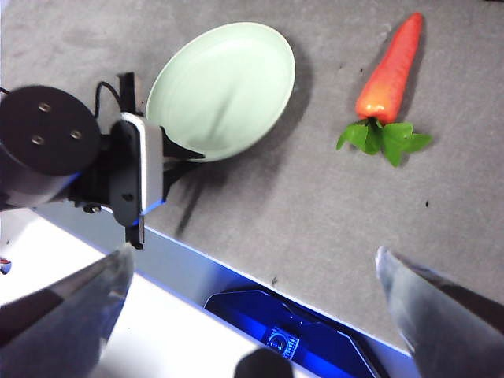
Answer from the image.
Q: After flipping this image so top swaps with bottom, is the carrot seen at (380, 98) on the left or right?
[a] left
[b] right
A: b
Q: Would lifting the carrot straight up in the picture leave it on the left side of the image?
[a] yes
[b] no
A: b
